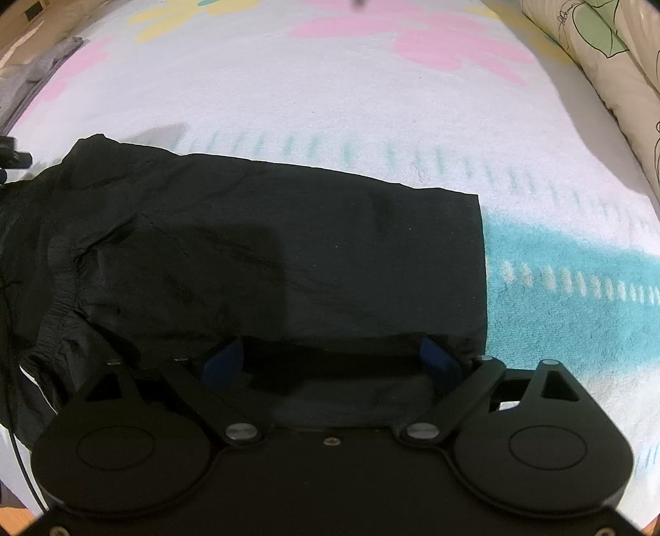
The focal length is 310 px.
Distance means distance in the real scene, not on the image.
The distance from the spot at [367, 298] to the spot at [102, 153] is 0.22 meters.
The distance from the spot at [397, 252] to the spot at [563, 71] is 0.44 meters.
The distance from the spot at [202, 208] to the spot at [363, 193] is 0.09 meters.
